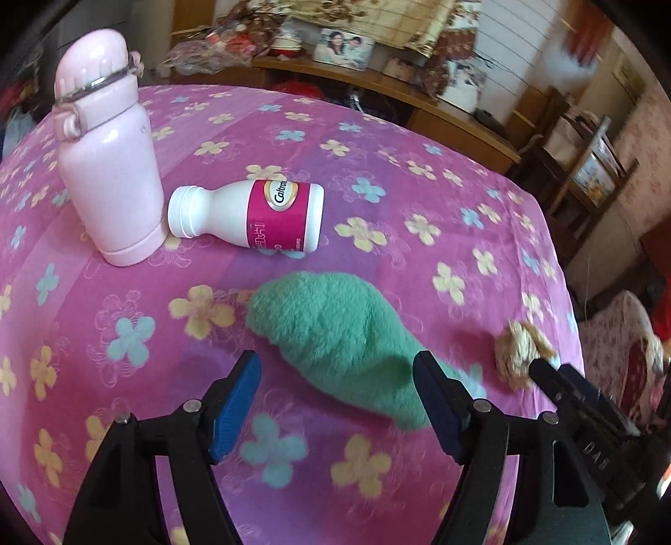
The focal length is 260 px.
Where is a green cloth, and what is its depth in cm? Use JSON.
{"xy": [335, 335], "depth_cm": 11.6}
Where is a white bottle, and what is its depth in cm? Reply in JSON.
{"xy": [248, 216], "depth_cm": 14.8}
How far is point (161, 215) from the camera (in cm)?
15.0
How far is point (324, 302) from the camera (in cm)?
11.8
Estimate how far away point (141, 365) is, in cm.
12.0
